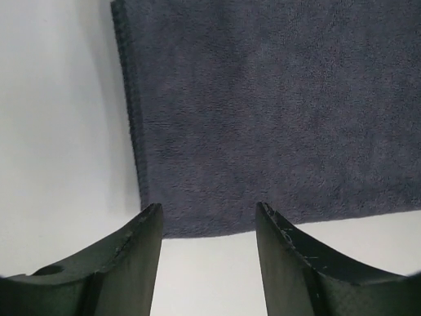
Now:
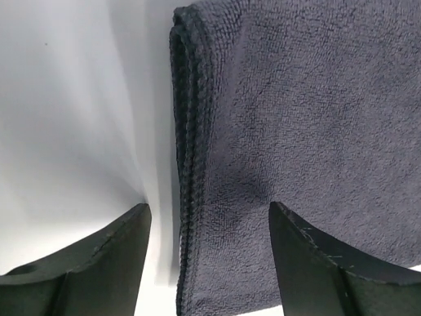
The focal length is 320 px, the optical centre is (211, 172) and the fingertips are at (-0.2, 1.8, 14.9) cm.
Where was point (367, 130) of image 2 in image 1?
[268, 72]
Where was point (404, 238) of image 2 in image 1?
[347, 183]
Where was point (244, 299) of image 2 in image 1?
[194, 221]
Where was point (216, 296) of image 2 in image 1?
[169, 217]
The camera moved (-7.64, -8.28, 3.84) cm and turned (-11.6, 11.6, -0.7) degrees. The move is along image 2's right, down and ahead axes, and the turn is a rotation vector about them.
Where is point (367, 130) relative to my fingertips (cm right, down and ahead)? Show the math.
Same point in image 1: (268, 72)
Lens distortion: small
With the camera's turn undone = (268, 72) rotated by (11.6, -11.6, 0.7) degrees = (206, -2)
Parallax in x = 206 - 367 = -161 px
Pixels from centre = 206 - 211 = -5 px
Depth = (focal length * move right - pixels from centre * move ahead) / parallax = (320 * (-7.64) - (-5) * 3.84) / (-161) = (-2444.8 - (-19.2)) / (-161) = -2425.6 / (-161) = 15.1 cm
Right of the camera = (x - centre x) * depth / focal length = (367 - 211) * 15.1 / 320 = 7.4 cm
Down from the camera = (y - centre y) * depth / focal length = (130 - 172) * 15.1 / 320 = -2.0 cm
Offset = (right, down, depth) - fingertips = (7.4, -2.0, 15.1) - (-0.2, 1.8, 14.9) = (7.6, -3.8, 0.2) cm
Would the fingertips close on that exact spot? no
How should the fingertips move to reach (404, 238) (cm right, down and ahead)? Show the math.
Same point in image 1: (347, 183)
Lens distortion: small
With the camera's turn undone = (347, 183) rotated by (11.6, -11.6, 0.7) degrees = (277, 120)
Parallax in x = 277 - 404 = -127 px
Pixels from centre = 277 - 211 = 66 px
Depth = (focal length * move right - pixels from centre * move ahead) / parallax = (320 * (-7.64) - 66 * 3.84) / (-127) = (-2444.8 - 253.44) / (-127) = -2698.24 / (-127) = 21.2 cm
Right of the camera = (x - centre x) * depth / focal length = (404 - 211) * 21.2 / 320 = 12.8 cm
Down from the camera = (y - centre y) * depth / focal length = (238 - 172) * 21.2 / 320 = 4.4 cm
Offset = (right, down, depth) - fingertips = (12.8, 4.4, 21.2) - (-0.2, 1.8, 14.9) = (13.0, 2.6, 6.3) cm
Would the fingertips close on that exact spot? no
